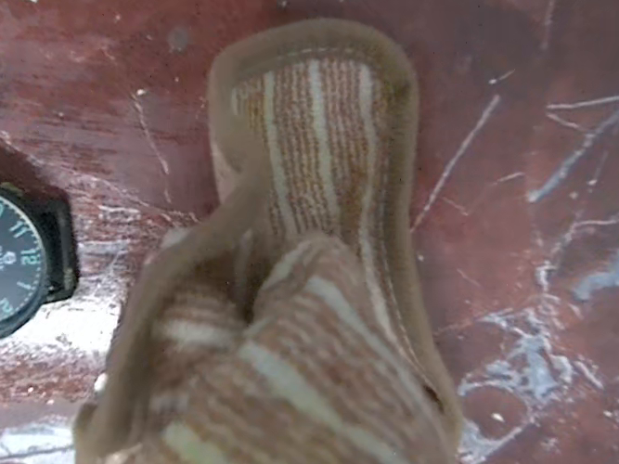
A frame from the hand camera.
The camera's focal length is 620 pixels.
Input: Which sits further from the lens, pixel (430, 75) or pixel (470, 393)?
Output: pixel (470, 393)
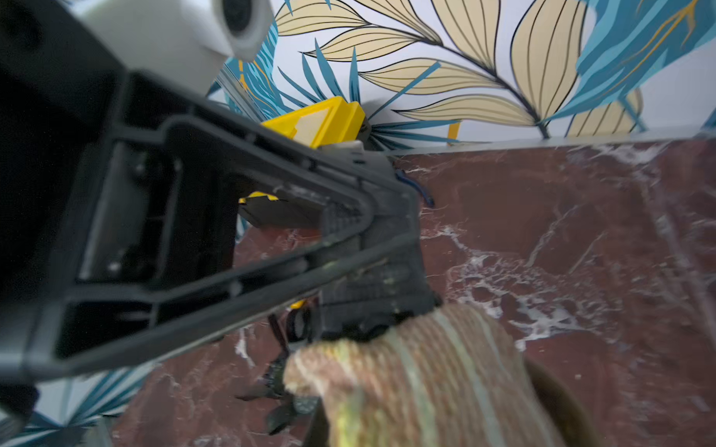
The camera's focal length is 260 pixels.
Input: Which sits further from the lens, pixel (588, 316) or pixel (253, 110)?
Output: pixel (253, 110)
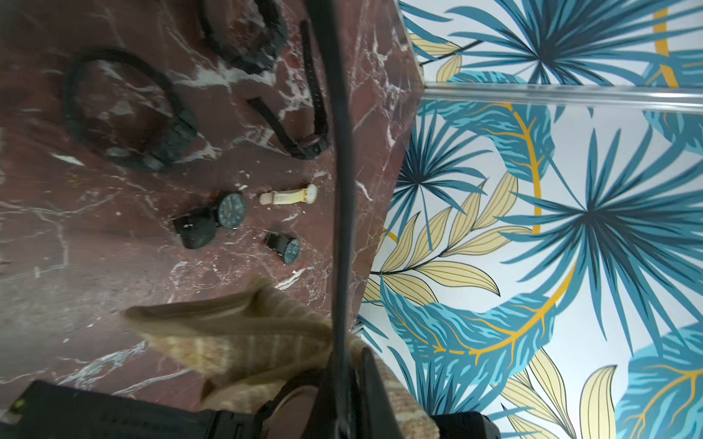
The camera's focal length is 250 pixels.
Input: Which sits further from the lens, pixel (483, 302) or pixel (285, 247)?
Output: pixel (483, 302)
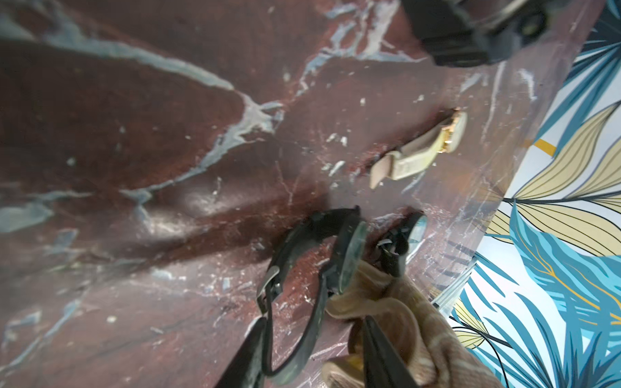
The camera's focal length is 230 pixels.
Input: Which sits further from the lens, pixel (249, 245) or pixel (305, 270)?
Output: pixel (305, 270)
